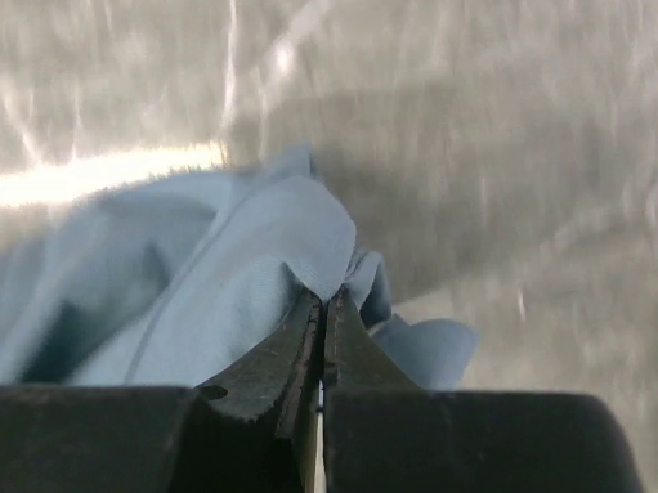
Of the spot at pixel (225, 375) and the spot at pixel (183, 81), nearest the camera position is the spot at pixel (225, 375).
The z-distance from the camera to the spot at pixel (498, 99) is 0.264 m.
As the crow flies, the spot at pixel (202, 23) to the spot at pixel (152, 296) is 0.140 m.
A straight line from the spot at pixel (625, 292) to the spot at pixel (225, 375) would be 0.269 m long.
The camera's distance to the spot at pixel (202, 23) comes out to 0.258 m.
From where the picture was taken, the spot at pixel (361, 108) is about 0.265 m away.
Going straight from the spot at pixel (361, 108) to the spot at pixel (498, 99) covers 0.073 m.
